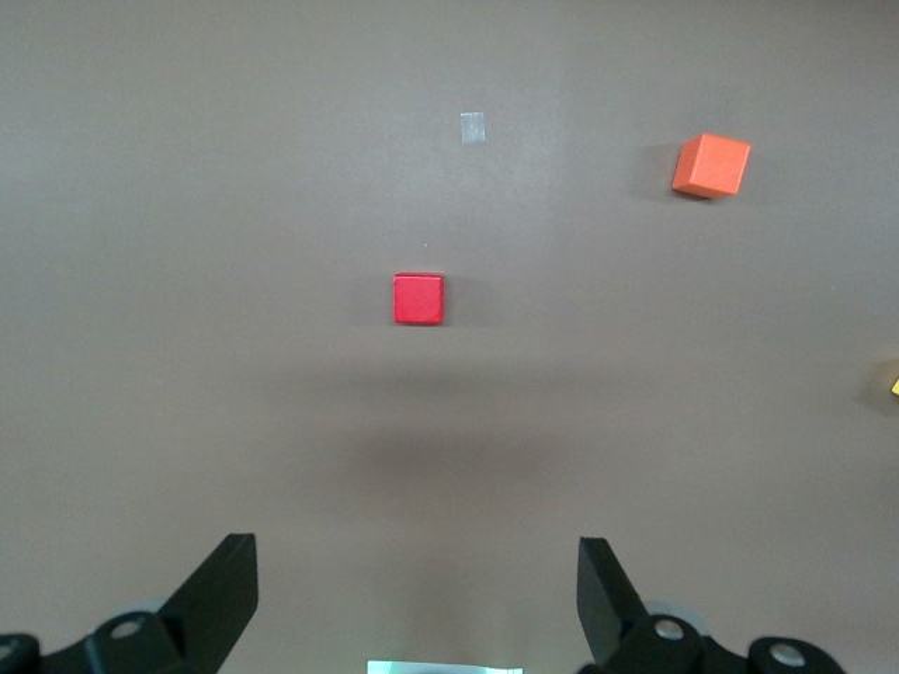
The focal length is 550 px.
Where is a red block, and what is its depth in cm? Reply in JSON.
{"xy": [417, 298], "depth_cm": 55.2}
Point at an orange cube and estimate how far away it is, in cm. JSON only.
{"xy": [711, 166], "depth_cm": 53.2}
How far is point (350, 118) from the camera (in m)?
0.565
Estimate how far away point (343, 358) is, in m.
0.611
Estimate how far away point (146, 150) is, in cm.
57.2
